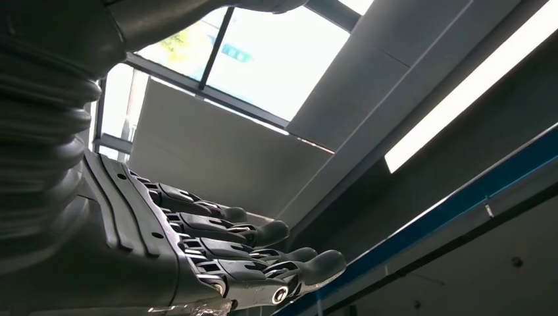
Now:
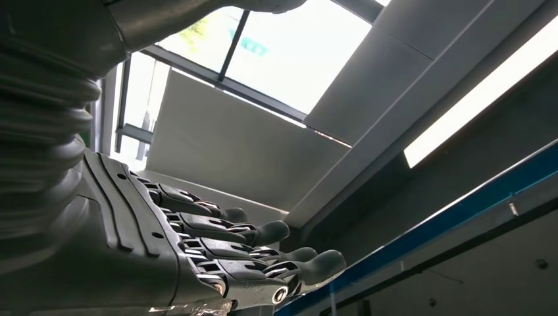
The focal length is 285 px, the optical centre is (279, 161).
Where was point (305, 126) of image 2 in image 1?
[288, 133]
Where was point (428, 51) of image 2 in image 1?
[405, 59]
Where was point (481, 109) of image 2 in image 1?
[456, 115]
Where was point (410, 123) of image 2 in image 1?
[390, 128]
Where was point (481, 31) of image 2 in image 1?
[454, 40]
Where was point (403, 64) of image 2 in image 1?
[382, 71]
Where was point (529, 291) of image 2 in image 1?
[506, 290]
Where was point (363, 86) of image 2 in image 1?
[344, 93]
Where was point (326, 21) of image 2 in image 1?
[305, 29]
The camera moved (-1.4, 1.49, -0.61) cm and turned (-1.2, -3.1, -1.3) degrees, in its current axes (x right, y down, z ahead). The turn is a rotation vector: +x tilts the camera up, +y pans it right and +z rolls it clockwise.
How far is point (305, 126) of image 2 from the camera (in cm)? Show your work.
In image 1: (288, 133)
Lens distortion: small
Corrected for the turn = (288, 133) rotated by (1.2, 3.1, 1.3) degrees = (304, 127)
Shift in x = 304 − 305 = -1 px, too small to triangulate
Estimated depth ≈ 300.1 cm
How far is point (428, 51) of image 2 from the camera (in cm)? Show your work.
In image 1: (405, 59)
Lens distortion: small
Corrected for the turn = (405, 59) rotated by (1.2, 3.1, 1.3) degrees = (427, 53)
Shift in y = 53 − 51 = 2 px, too small to triangulate
Estimated depth ≈ 231.5 cm
